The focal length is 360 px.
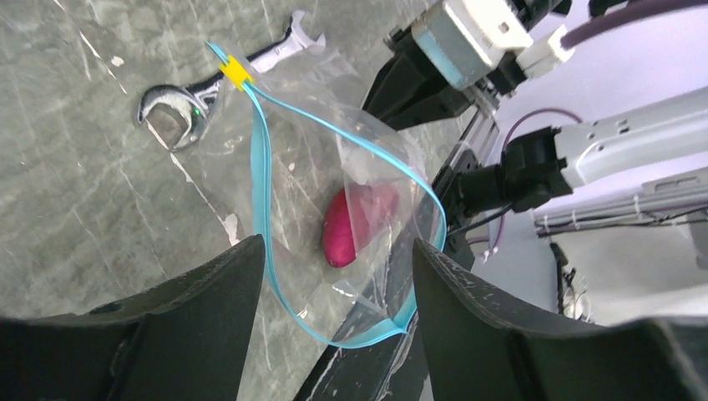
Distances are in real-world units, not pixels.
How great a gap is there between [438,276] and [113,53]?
24.5cm

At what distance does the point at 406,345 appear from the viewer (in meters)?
0.36

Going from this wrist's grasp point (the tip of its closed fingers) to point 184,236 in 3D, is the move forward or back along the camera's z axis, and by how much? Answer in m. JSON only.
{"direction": "forward", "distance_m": 0.083}

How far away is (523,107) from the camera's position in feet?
2.31

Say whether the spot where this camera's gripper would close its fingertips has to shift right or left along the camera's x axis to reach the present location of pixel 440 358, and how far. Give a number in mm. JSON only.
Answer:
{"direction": "right", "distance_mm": 30}

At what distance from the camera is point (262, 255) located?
141 mm

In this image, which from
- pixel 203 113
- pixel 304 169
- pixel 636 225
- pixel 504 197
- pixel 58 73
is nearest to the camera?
pixel 58 73

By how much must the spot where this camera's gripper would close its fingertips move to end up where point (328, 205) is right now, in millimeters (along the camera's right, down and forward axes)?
(-17, -15, 186)

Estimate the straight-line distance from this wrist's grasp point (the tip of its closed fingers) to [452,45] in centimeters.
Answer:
11.1

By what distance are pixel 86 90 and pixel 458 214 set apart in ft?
1.40

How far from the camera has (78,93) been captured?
8.13 inches

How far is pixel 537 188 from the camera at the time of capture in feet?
1.43

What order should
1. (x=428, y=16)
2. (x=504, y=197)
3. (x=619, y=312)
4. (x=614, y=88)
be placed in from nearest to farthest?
1. (x=428, y=16)
2. (x=504, y=197)
3. (x=614, y=88)
4. (x=619, y=312)

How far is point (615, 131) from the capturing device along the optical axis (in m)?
0.39

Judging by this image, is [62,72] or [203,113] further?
[203,113]

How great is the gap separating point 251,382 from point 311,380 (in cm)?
5.3

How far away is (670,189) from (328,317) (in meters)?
0.72

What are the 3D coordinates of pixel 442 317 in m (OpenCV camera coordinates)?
(0.024, 0.031, 0.097)

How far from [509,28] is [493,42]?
0.045 feet

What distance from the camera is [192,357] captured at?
81 mm

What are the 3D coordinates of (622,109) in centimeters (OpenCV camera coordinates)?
(47.6, -16.6, 63.0)

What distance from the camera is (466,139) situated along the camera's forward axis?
2.009ft

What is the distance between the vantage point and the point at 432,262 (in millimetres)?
111

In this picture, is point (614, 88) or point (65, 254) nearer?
point (65, 254)

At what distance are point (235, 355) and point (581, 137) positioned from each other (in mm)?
437

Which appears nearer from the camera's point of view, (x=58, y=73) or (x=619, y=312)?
(x=58, y=73)

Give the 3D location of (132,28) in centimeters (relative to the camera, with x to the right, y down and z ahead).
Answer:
(-14.8, -11.6, 23.8)
